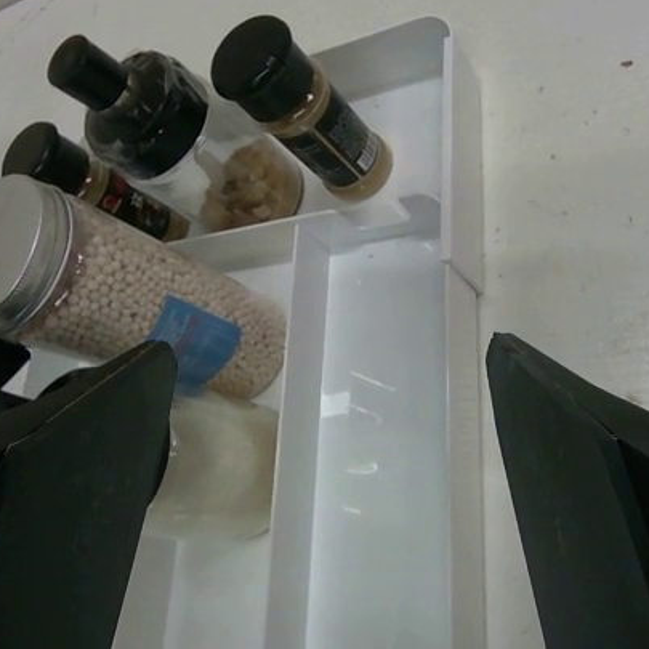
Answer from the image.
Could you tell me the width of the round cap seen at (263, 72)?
Roughly 4.4 centimeters.
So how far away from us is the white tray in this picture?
Roughly 27.0 centimeters.
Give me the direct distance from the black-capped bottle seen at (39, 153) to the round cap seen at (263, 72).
Roughly 13.8 centimeters.
